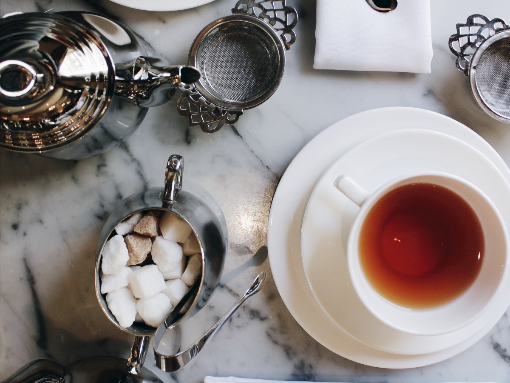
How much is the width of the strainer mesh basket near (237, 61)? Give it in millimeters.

Approximately 55 millimeters.

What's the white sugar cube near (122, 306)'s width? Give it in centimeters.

2.3 centimeters wide.

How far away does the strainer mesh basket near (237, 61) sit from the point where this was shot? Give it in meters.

Around 0.358 meters.

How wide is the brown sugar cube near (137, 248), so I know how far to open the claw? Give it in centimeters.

Somewhere near 1.8 centimeters.

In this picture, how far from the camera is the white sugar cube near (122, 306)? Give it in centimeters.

It's roughly 31.2 centimeters from the lens.

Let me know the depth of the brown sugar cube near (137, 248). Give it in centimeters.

It's 31.7 centimeters away.

